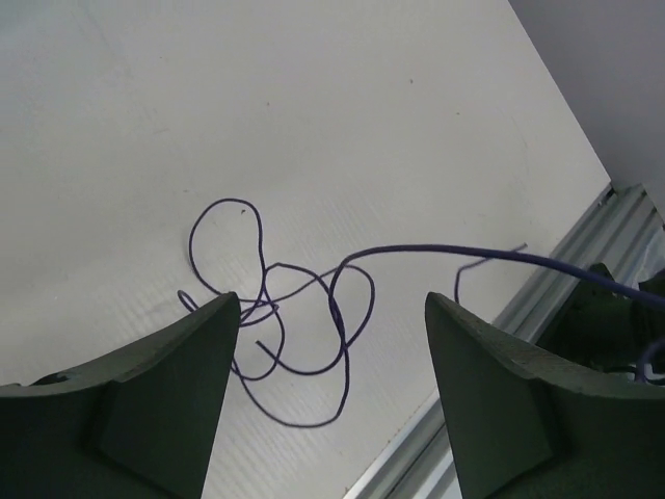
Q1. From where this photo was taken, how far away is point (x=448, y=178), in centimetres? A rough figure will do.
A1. 39 centimetres

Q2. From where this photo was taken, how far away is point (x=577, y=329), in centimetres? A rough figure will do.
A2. 41 centimetres

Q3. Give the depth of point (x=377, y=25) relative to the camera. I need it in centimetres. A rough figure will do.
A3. 40 centimetres

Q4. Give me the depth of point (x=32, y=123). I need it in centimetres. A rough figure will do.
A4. 23 centimetres

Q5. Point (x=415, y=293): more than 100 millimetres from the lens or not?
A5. yep

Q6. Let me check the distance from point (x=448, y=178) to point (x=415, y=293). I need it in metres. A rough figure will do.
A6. 0.13 metres

